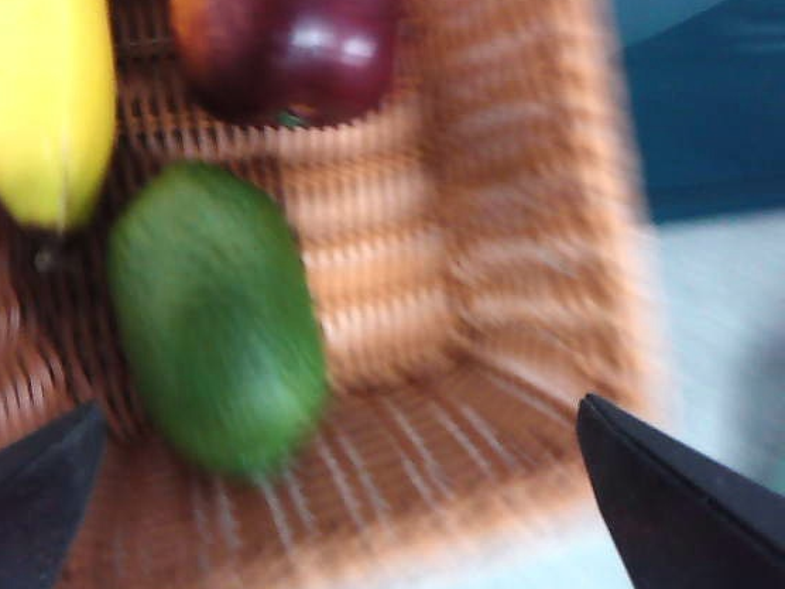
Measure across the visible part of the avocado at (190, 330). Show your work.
Physical size ~ 5.0 cm
Edges: (123, 350), (309, 297)
Size in pixels = sqrt((309 - 123)**2 + (350 - 297)**2) = 193 px
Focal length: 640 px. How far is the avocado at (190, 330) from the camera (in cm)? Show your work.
Depth = focal length * physical size / size in pixels = 640 * 5.0 / 193 = 16.6 cm
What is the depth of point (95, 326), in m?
0.196
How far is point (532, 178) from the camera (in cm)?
19.0
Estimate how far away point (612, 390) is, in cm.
17.9
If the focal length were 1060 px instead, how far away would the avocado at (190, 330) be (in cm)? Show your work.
Depth = focal length * physical size / size in pixels = 1060 * 5.0 / 193 = 27.5 cm
